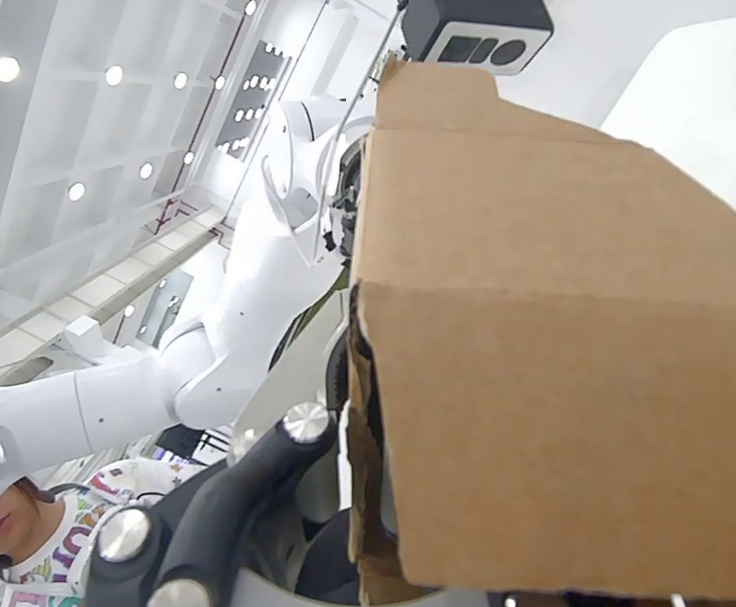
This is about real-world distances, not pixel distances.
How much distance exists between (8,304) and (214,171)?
2.752 m

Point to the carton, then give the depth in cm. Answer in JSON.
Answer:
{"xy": [604, 380], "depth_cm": 6.3}

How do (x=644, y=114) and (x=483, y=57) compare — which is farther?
(x=644, y=114)

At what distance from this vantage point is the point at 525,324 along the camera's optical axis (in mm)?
66

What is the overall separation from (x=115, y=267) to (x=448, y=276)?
6577mm

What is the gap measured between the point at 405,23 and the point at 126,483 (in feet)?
3.158

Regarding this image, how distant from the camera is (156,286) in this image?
5.880m

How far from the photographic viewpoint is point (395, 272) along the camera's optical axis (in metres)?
0.073

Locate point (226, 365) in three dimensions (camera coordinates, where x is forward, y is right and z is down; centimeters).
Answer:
(47.2, -13.9, 5.8)

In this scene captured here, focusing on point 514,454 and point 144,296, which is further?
point 144,296

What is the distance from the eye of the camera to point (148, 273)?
18.812ft

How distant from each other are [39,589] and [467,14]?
3.315ft

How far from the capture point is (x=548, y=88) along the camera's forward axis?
6.630 ft

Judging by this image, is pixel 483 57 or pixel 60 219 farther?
pixel 60 219

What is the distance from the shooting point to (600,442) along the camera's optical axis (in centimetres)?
6.0

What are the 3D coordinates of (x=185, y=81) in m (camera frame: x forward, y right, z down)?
(5.468, -2.166, -2.629)

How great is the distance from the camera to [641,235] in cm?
8.3

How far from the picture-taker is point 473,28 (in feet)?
0.670
